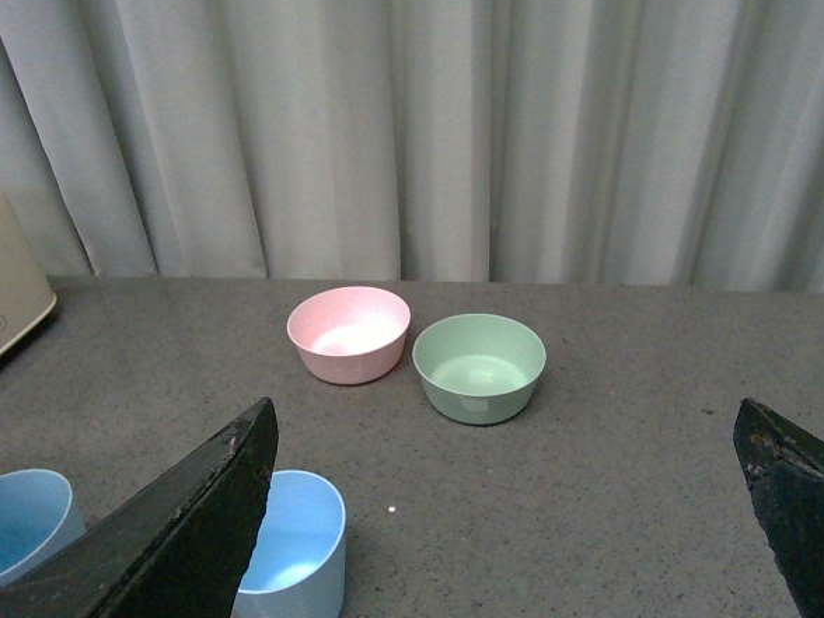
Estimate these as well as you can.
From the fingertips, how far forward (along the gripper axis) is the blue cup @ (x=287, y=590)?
93 mm.
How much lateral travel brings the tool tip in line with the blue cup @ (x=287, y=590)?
Left by 91 mm.
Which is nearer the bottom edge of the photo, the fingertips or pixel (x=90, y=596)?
Pixel (x=90, y=596).
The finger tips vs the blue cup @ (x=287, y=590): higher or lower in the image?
Higher.
